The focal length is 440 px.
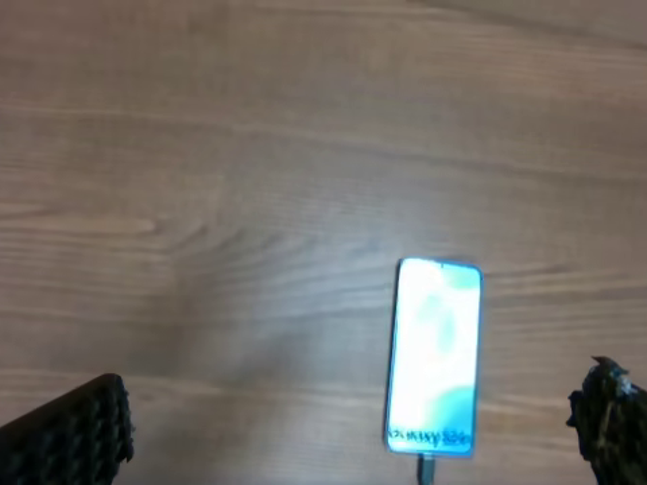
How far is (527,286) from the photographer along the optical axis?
15.51 inches

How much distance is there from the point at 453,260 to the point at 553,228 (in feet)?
0.36

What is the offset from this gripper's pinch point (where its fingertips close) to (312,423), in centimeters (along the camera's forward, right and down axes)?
(25.2, -1.2, 11.0)

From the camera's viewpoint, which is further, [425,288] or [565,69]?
[565,69]

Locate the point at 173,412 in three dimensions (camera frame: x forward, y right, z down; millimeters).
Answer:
(337, -114, 130)

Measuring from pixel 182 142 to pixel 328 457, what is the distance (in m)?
0.28

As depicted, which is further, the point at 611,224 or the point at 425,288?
the point at 611,224

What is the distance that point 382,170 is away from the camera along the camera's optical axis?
15.61 inches

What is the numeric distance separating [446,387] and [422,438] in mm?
45

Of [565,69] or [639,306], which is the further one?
[565,69]

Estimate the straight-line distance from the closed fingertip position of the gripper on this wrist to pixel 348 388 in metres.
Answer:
0.28

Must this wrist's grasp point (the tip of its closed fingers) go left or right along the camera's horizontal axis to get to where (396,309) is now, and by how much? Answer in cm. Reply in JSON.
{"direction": "right", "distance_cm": 5.9}

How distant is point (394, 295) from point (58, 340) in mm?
265

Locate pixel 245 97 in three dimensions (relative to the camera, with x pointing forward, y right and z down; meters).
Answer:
(0.392, -0.068, -0.129)

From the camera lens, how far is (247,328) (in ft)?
1.17

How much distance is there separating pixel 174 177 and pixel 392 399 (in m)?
0.26

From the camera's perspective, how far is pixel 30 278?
0.34m

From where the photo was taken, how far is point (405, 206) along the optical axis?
39.3cm

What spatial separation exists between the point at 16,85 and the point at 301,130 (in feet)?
0.77

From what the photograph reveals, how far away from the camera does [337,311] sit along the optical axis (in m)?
0.37

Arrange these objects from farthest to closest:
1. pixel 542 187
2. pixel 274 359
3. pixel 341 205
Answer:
pixel 542 187
pixel 341 205
pixel 274 359

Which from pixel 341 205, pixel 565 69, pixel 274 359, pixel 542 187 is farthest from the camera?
pixel 565 69

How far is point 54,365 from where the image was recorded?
0.33m

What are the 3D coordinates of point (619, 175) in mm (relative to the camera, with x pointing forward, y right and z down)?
(431, 302, -68)

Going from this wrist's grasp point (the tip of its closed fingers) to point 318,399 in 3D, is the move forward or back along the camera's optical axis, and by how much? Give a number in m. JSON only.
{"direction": "forward", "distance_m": 0.256}

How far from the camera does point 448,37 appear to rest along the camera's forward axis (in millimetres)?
434

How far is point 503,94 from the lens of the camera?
0.43 m
